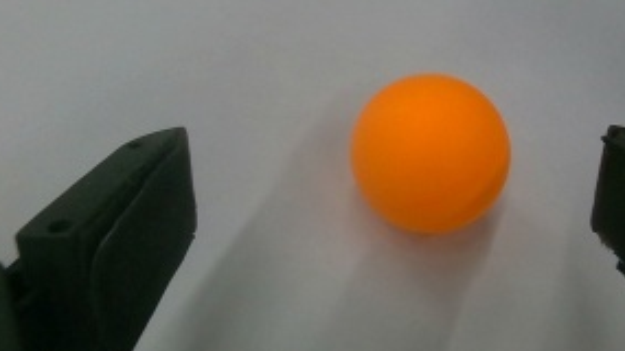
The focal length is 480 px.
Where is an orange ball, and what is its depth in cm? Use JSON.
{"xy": [430, 143], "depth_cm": 10.5}
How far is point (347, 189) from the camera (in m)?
0.138
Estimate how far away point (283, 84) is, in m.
0.161
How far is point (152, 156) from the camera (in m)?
0.080
